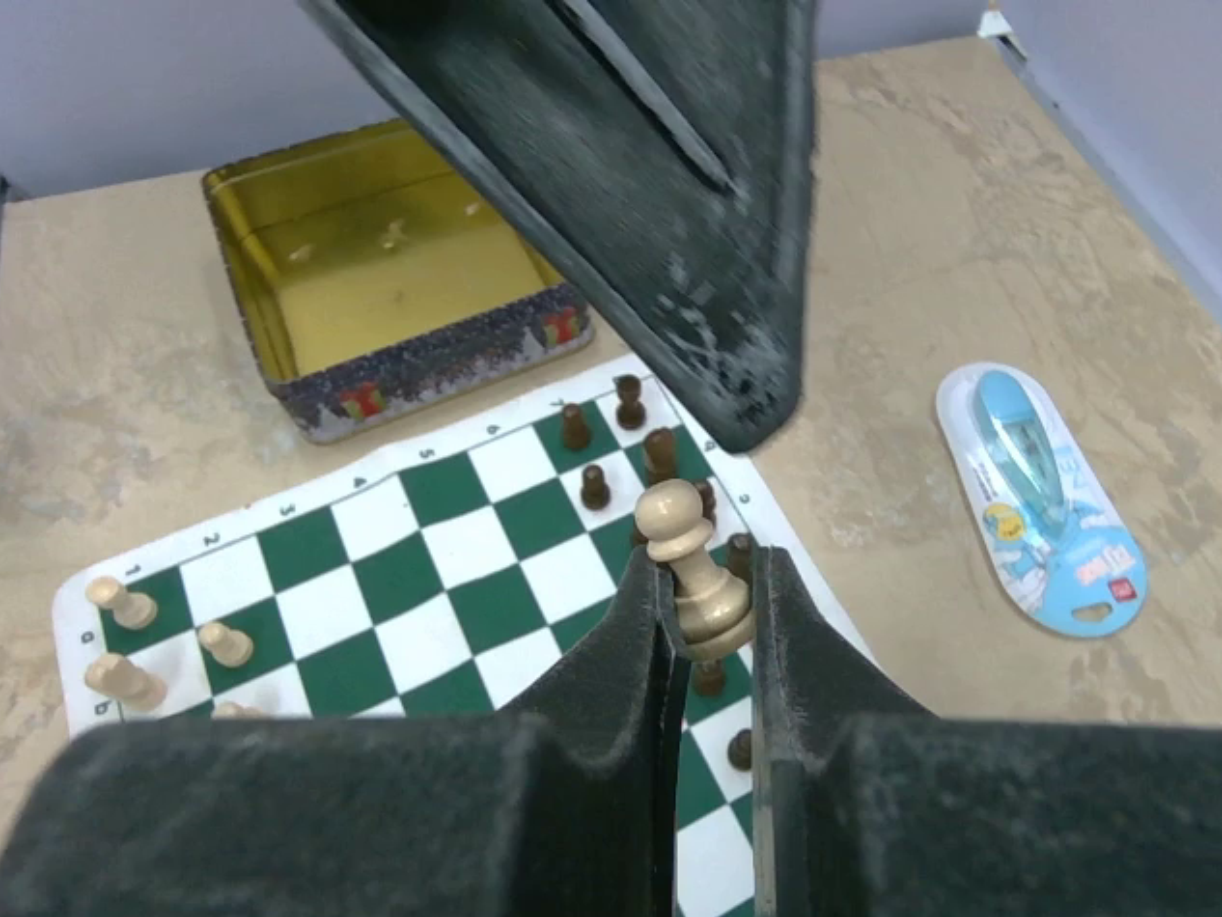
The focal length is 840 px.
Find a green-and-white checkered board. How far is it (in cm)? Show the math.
Location: (412, 580)
Edges: (55, 615), (771, 499)
Apparent size = √((771 − 55)² + (615 − 499)²) = 725 px
Real size ≈ 34.9 cm
Depth = focal length × real size ÷ apparent size = 840 × 34.9 ÷ 725 = 40.4 cm
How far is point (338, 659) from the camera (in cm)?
38.7
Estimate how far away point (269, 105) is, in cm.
56.5
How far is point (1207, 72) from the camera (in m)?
0.517
